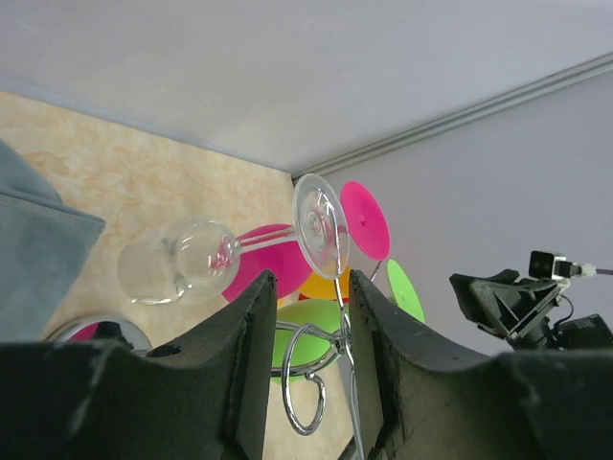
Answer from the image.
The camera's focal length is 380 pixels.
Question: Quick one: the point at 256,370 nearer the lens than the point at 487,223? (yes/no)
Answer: Yes

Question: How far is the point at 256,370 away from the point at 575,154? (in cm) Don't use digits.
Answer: Ninety-five centimetres

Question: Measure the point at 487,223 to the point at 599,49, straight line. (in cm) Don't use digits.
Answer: Forty-two centimetres

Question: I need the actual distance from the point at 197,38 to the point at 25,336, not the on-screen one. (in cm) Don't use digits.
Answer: Thirty-seven centimetres

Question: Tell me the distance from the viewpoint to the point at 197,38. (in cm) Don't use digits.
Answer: Forty-four centimetres

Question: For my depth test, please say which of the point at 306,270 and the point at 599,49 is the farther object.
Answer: The point at 599,49

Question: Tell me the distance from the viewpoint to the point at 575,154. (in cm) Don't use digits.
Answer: Eighty-one centimetres

